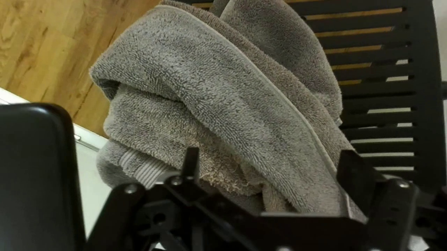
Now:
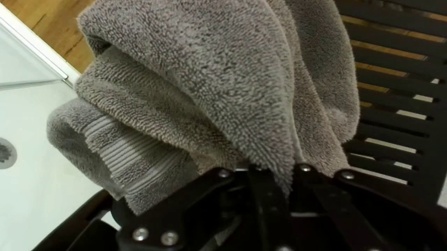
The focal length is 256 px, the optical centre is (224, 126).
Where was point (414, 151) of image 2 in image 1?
[409, 109]
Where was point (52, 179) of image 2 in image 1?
hidden
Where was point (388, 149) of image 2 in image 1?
[387, 114]
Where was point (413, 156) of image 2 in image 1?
[410, 114]
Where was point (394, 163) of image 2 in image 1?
[397, 125]
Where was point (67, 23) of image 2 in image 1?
[68, 91]
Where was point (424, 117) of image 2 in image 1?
[407, 77]
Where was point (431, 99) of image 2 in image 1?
[406, 60]
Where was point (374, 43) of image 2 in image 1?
[344, 29]
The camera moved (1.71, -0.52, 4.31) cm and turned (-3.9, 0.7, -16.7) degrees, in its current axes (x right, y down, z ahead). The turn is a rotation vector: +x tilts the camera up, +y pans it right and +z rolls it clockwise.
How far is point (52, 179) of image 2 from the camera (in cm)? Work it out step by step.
In image 1: hidden, so can't triangulate
Depth by eye ≈ 89.1 cm
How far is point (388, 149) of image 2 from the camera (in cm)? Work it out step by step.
In image 1: (387, 114)
Lens distortion: small
Without the rotation = (387, 114) rotated by (3.9, -0.7, 16.7) degrees = (382, 144)
Disparity in x = 382 - 388 = -6 px, too small to triangulate
Depth by eye ≈ 37.9 cm
